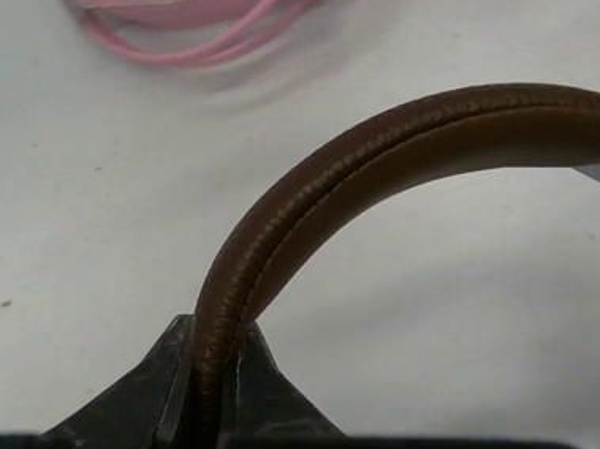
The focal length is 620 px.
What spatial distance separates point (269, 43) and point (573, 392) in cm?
24.0

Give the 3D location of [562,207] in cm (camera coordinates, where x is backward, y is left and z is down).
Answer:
(-31.6, -12.8, -0.8)

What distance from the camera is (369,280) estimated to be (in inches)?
13.07

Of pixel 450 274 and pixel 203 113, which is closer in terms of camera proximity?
pixel 450 274

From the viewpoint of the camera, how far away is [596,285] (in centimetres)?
31.1

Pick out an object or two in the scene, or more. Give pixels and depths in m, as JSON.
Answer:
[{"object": "brown headband", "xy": [380, 162], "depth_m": 0.114}]

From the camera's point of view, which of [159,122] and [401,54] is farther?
[159,122]

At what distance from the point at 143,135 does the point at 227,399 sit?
0.964 ft

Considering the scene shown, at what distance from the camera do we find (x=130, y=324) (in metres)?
0.357

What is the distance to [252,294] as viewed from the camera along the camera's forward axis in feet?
0.362

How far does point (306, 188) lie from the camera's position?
0.366ft

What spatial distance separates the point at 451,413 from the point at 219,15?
0.780 ft

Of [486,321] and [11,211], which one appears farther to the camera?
[11,211]

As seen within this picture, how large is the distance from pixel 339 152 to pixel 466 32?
246mm

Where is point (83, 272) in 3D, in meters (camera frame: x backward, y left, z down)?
(-0.365, 0.131, 0.029)

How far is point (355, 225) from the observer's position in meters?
0.335

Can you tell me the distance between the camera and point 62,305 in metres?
0.367

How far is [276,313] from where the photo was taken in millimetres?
341
